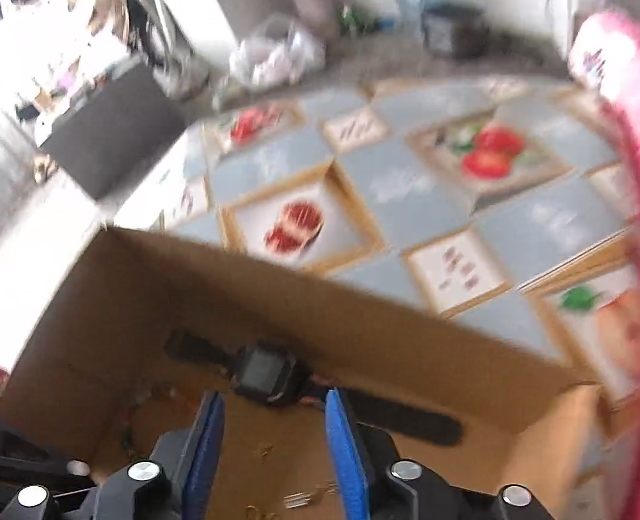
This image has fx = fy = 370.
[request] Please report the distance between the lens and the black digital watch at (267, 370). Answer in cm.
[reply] 24.3
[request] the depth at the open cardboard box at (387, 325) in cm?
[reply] 16.4
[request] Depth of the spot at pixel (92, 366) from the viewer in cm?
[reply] 24.6
